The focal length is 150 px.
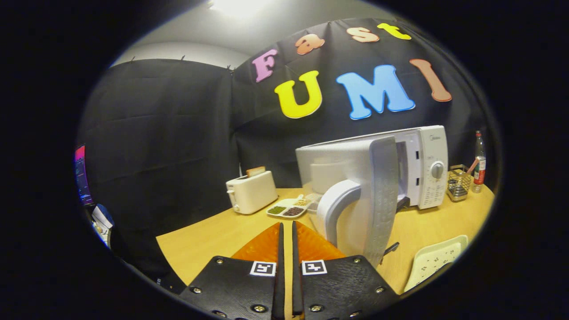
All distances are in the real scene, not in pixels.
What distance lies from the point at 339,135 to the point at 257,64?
88.9 centimetres

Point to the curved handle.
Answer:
(331, 209)

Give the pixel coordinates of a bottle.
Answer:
(479, 164)

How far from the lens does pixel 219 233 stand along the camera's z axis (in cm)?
41.0

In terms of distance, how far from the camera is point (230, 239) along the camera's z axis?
0.366 metres

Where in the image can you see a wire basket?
[458, 182]

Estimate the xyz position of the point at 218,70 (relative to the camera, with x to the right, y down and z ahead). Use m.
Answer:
(-0.615, -0.978, 0.905)

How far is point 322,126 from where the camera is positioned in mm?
694

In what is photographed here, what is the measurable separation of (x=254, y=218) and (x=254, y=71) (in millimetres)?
1115

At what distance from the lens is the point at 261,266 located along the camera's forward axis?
0.067 m

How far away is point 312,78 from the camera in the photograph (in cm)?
65.9

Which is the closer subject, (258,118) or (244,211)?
(244,211)

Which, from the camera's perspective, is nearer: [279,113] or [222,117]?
[279,113]

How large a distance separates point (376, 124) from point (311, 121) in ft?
1.090

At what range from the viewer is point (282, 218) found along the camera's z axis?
1.522 ft

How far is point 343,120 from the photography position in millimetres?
629

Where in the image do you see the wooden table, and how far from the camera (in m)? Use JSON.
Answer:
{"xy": [213, 235], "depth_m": 0.393}

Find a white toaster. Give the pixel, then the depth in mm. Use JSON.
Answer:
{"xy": [251, 191], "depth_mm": 543}

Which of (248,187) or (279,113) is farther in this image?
(279,113)

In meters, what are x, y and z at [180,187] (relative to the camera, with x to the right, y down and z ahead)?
(-0.648, 0.149, 0.696)

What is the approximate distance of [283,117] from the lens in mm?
797

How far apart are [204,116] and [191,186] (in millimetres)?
549

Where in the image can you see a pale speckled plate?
(438, 260)
